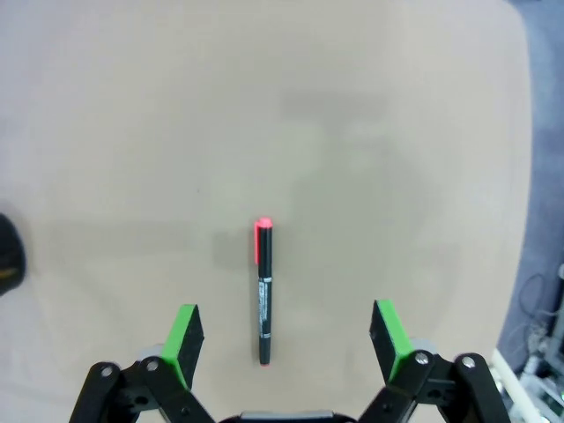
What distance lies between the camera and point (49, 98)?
0.697 feet

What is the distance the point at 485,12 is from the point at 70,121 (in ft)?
1.33

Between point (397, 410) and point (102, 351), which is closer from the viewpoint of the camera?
point (397, 410)

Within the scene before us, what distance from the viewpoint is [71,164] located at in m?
0.23

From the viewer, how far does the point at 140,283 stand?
25.3 centimetres

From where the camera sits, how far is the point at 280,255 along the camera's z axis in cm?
25.8

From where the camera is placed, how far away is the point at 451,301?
283mm

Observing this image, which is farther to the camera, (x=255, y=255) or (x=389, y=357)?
(x=255, y=255)

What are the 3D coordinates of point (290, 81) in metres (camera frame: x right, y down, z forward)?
(0.006, -0.107, 0.231)

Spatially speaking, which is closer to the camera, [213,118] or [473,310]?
[213,118]

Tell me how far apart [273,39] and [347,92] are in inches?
2.84

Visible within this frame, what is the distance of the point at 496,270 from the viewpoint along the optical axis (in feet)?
0.93

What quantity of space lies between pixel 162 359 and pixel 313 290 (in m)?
0.18

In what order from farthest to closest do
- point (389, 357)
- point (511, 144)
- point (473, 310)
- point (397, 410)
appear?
point (473, 310) → point (511, 144) → point (389, 357) → point (397, 410)

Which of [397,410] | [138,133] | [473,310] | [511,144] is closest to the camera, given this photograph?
[397,410]

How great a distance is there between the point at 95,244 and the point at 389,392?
9.96 inches

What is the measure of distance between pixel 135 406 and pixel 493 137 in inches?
13.17

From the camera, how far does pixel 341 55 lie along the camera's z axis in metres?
0.23

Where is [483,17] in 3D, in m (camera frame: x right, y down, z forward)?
(0.203, -0.205, 0.228)

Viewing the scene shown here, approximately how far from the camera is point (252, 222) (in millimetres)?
251

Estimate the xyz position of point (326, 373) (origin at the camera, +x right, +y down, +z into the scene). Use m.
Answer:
(0.043, 0.149, 0.285)

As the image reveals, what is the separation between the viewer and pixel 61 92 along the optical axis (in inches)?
8.39

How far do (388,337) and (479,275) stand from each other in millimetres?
236
